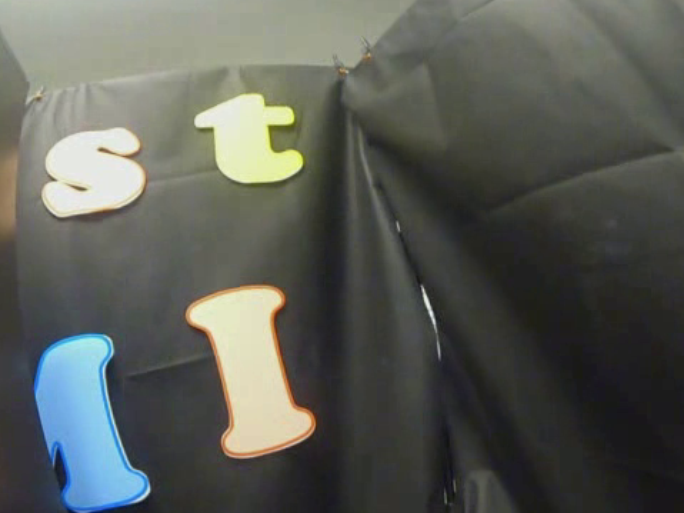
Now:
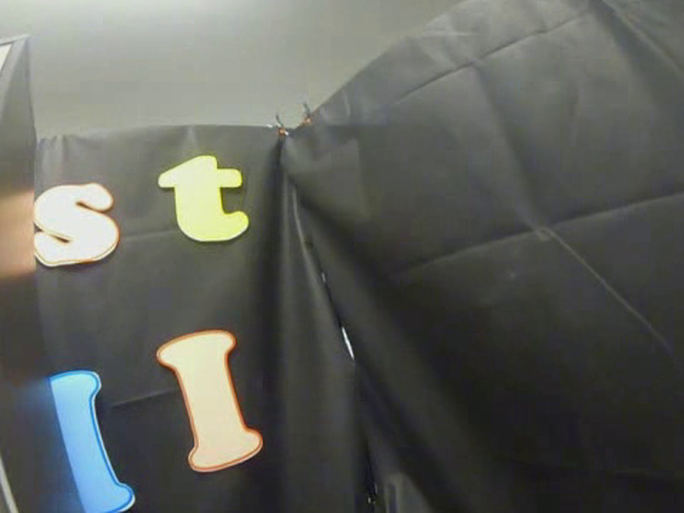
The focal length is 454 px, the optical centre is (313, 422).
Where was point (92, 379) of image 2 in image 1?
[104, 344]
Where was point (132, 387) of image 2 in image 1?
[154, 354]
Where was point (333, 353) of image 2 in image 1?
[408, 314]
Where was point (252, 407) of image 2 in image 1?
[303, 380]
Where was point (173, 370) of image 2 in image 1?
[206, 334]
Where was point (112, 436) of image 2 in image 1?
[126, 412]
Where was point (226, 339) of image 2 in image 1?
[273, 296]
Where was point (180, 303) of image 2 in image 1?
[218, 255]
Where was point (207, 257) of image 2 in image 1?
[253, 202]
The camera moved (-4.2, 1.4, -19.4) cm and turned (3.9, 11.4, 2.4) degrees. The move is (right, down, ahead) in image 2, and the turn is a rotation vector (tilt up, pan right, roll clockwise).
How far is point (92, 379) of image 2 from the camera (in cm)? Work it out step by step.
Same point in image 1: (104, 344)
Lens distortion: too large to triangulate
Depth ≈ 76.6 cm
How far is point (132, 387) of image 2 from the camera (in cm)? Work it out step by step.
Same point in image 1: (154, 354)
Lens distortion: too large to triangulate
Depth ≈ 83.5 cm
